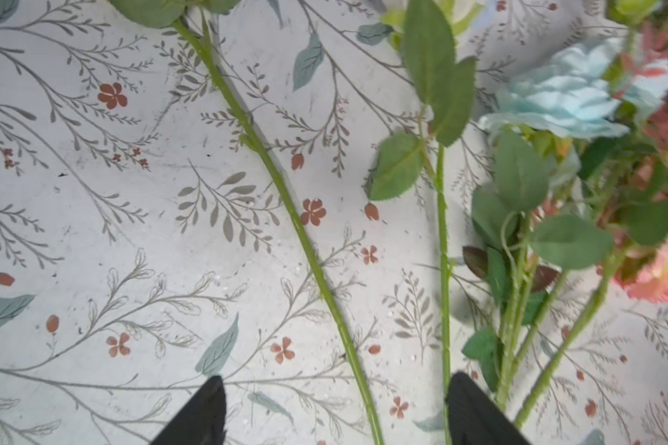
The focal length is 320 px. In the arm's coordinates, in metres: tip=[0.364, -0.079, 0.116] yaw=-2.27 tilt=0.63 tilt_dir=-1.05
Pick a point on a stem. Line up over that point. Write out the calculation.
Stem: at (252, 140)
Spot straight below the gripper: (292, 321)
Error right in the image ≈ -0.026 m
Error up in the image ≈ 0.101 m
Image right, in the arm's axes = (cos(yaw), sin(yaw)) = (cos(-2.27), sin(-2.27)) = (-0.644, -0.765)
Image up, in the arm's axes = (-sin(yaw), cos(yaw)) = (0.765, -0.644)
Move = error right × image right + error up × image up = -0.026 × (-0.644, -0.765) + 0.101 × (0.765, -0.644) = (0.094, -0.045) m
Goal = tip + move = (0.364, -0.079) + (0.094, -0.045) = (0.458, -0.124) m
Length of the move = √(0.094² + (-0.045)²) = 0.104 m
Already lined up (within 0.02 m)? 0.104 ≥ 0.02, so no
